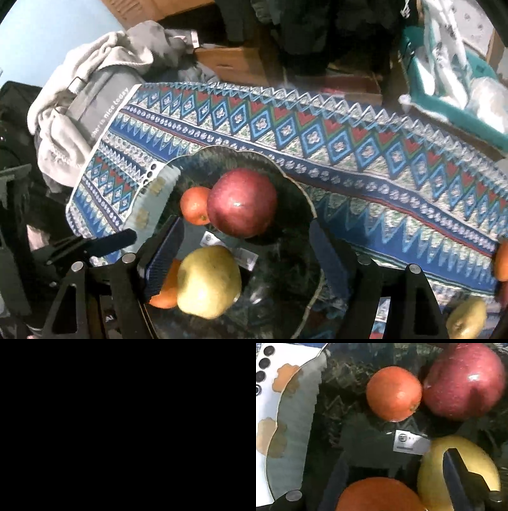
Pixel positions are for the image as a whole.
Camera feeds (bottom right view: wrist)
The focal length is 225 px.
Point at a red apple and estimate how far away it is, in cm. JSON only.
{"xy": [465, 380], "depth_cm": 15.9}
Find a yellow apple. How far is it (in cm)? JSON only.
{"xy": [432, 477], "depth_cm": 14.2}
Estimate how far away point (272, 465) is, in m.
0.16
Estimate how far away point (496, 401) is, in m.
0.17
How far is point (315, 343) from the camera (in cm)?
21.9
